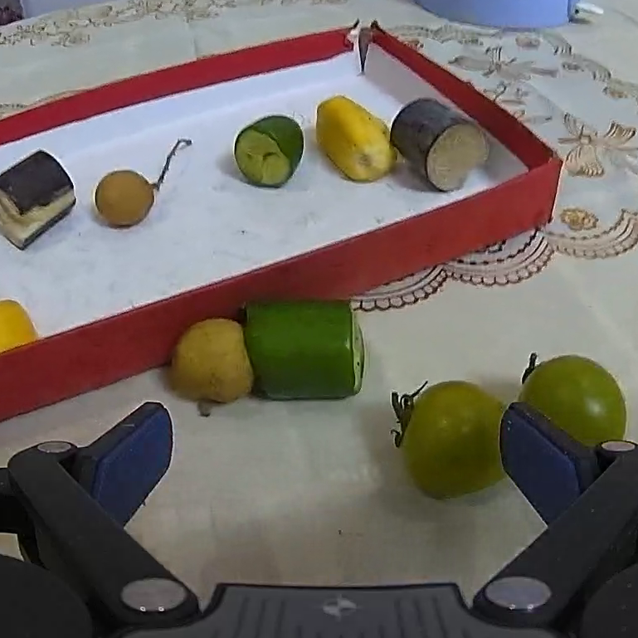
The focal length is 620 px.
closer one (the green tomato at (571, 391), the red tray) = The green tomato
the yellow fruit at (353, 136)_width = 1.2 inches
